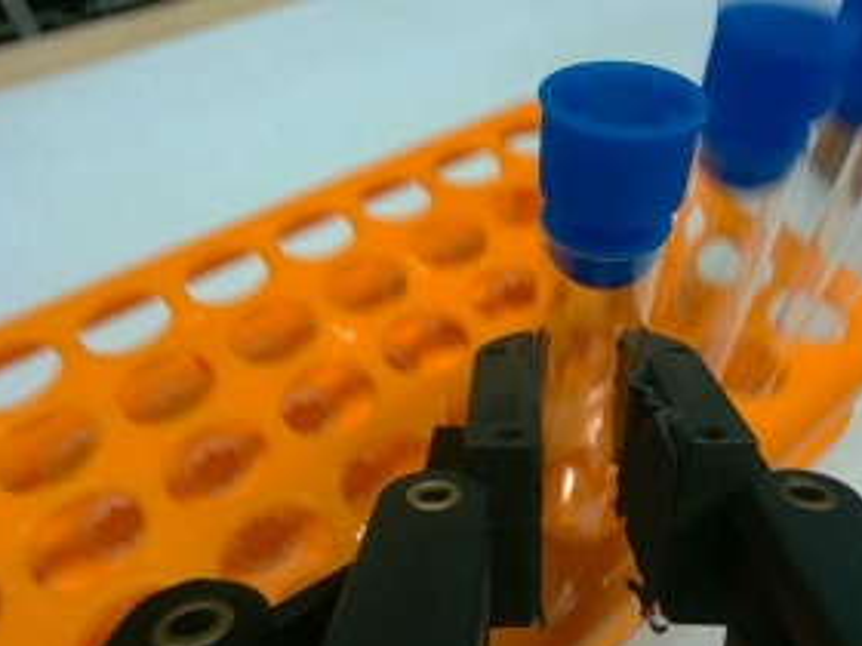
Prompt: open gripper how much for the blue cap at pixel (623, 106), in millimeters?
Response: 13 mm

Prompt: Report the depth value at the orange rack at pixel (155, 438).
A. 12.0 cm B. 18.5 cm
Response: A

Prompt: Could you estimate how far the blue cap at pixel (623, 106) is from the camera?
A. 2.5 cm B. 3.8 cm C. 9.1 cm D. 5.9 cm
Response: D

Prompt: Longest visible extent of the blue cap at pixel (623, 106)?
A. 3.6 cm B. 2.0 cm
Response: B

